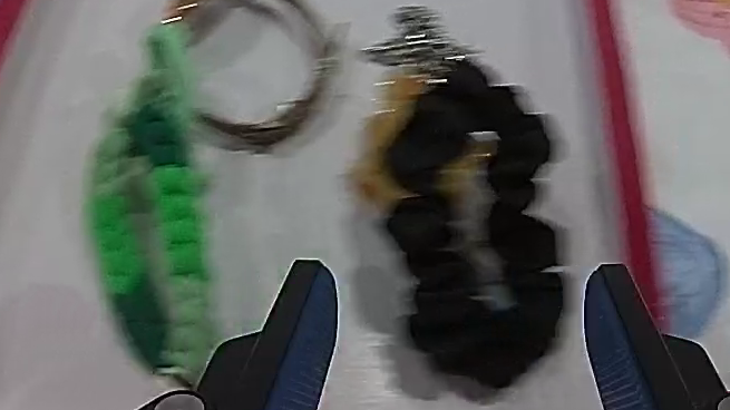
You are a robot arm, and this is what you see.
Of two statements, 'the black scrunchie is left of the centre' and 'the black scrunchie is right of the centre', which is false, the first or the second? the first
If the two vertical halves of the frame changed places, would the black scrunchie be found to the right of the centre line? no
